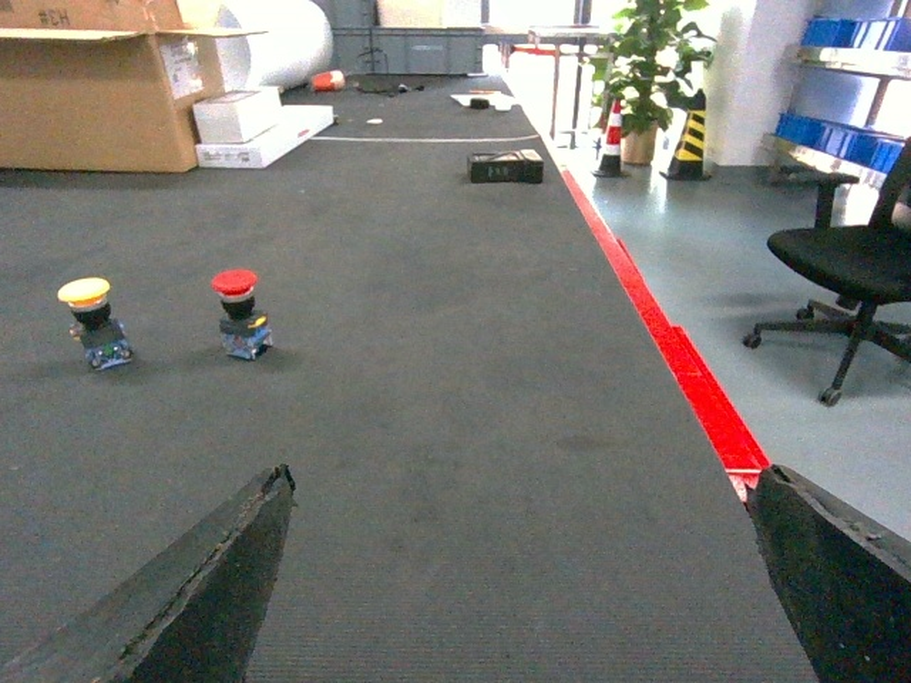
fingertip-to-red strip at column 742, row 456 distance - 0.405 metres.
